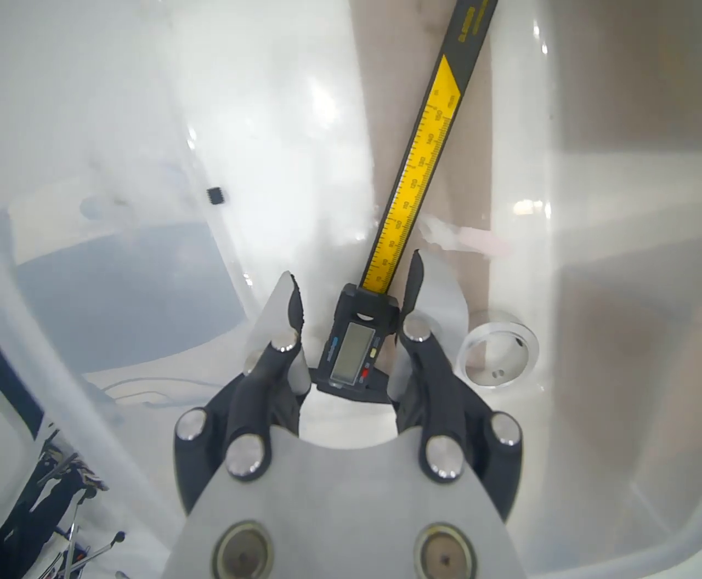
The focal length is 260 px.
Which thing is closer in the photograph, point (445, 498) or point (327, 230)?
point (445, 498)

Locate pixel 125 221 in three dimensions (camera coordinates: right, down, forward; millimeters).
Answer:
(-128, -32, 142)

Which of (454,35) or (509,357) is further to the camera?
(509,357)

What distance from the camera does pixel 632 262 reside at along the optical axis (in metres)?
0.137

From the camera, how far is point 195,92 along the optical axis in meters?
0.119

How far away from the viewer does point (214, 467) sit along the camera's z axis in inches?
2.40

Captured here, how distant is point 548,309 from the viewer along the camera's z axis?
0.150m

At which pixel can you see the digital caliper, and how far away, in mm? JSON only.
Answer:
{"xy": [419, 147], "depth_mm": 116}

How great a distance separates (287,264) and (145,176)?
0.290ft

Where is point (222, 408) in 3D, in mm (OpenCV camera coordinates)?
(-36, 37, 73)

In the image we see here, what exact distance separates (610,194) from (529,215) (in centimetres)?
4.3

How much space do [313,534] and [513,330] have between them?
13.5 centimetres

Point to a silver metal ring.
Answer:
(496, 354)

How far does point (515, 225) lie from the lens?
0.441 feet

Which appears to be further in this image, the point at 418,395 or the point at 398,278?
the point at 398,278

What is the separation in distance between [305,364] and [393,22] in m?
0.145

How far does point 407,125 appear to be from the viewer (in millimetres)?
121

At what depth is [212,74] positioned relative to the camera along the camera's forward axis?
116 mm

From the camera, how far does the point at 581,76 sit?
109 mm
